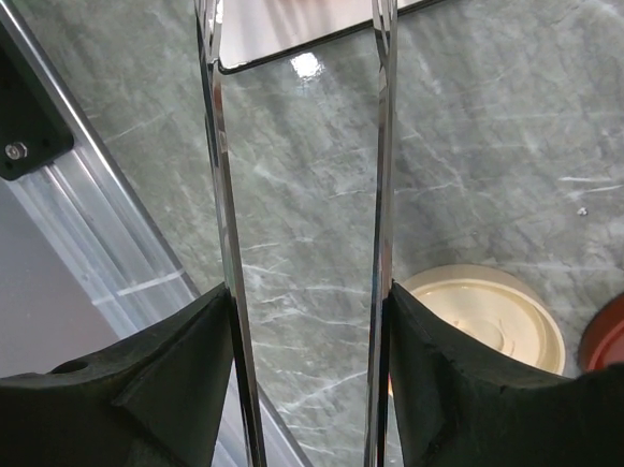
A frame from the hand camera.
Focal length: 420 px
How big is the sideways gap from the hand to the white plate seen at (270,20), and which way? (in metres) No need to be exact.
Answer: I'd say 0.02 m left.
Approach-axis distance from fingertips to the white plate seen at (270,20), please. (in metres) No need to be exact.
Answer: 0.13 m ahead.
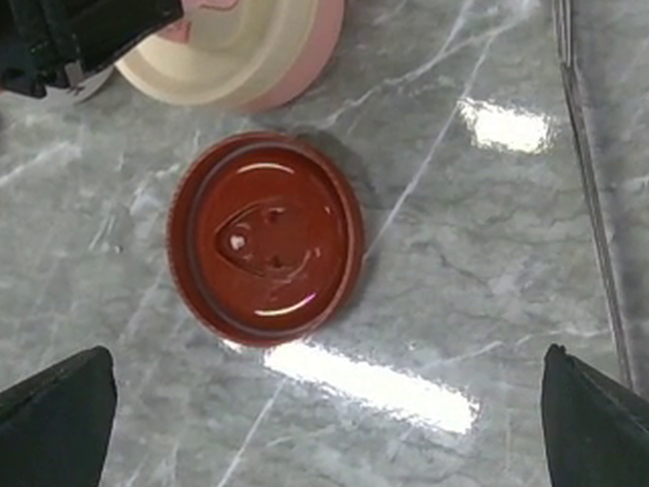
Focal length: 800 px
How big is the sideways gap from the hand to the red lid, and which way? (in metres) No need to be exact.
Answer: I'd say 0.04 m left.
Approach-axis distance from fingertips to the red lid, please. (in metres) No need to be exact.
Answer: 0.22 m ahead.
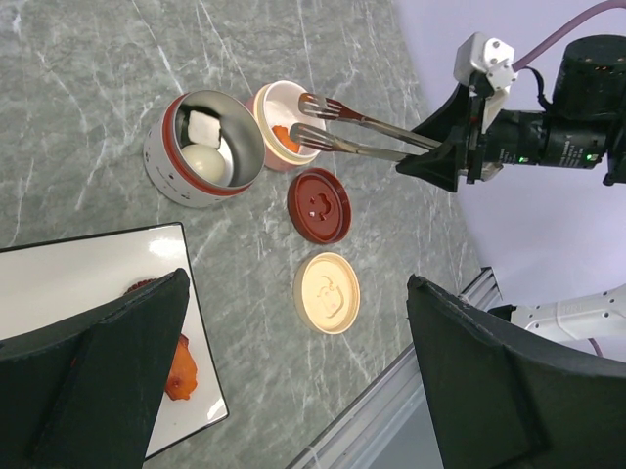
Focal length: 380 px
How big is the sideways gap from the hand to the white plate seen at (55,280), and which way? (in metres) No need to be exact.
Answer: I'd say 0.22 m left.
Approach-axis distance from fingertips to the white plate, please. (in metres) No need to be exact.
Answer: 0.10 m ahead.
